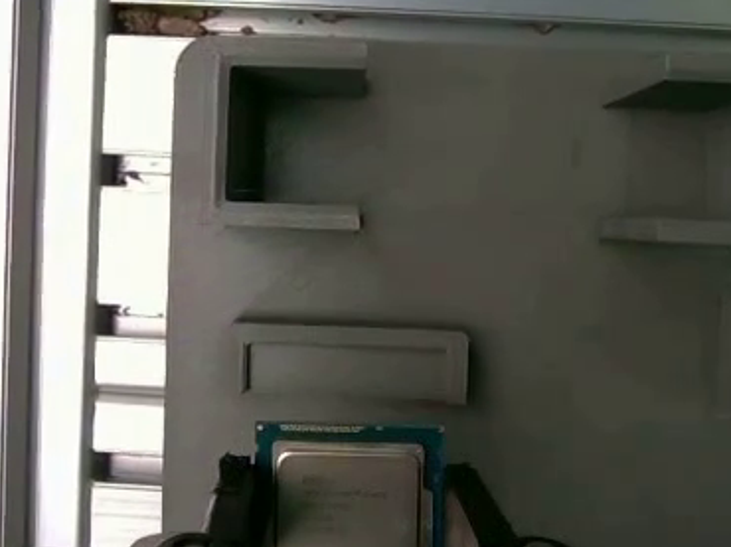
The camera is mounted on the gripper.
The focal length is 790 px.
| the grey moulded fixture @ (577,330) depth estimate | 203 millimetres |
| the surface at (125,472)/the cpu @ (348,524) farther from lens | the surface at (125,472) |
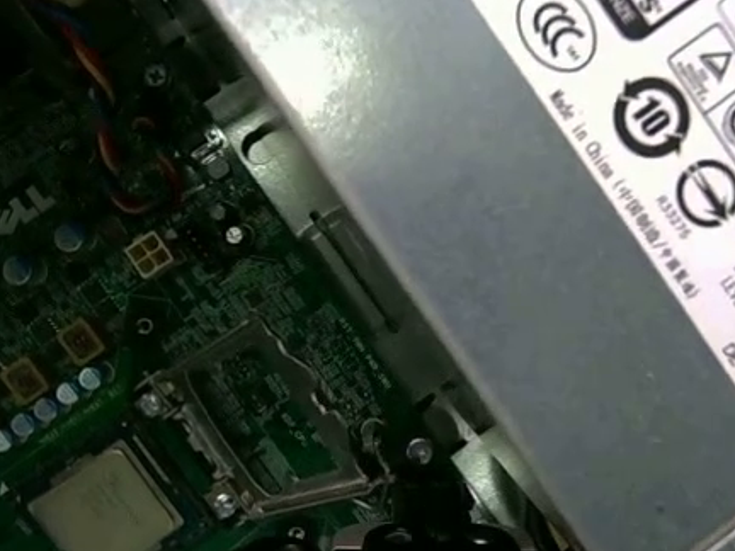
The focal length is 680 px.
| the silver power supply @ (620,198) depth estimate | 57 millimetres |
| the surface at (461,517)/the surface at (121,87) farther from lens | the surface at (121,87) |
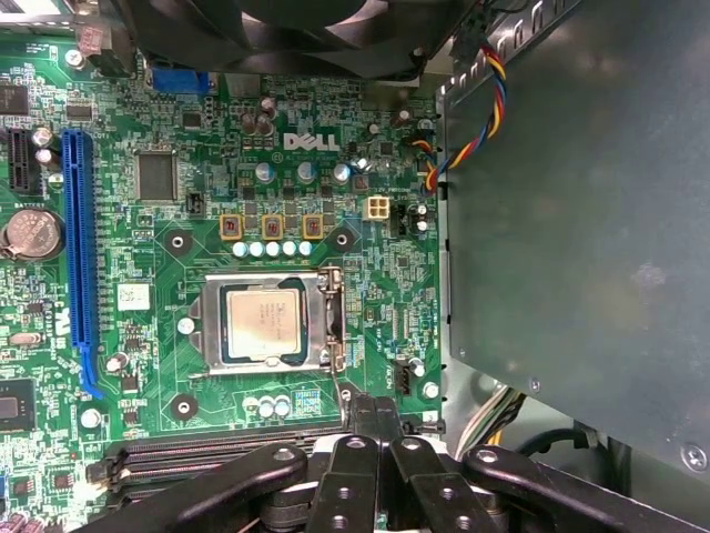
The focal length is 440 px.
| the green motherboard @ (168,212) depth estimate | 197 millimetres |
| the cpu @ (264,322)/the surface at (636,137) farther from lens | the cpu @ (264,322) |
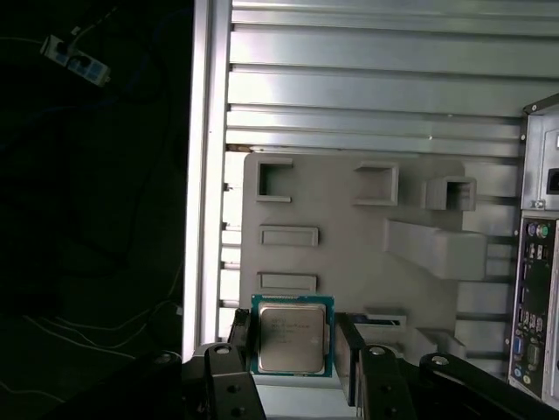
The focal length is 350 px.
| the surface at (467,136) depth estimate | 341 millimetres |
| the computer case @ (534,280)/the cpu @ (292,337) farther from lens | the computer case |
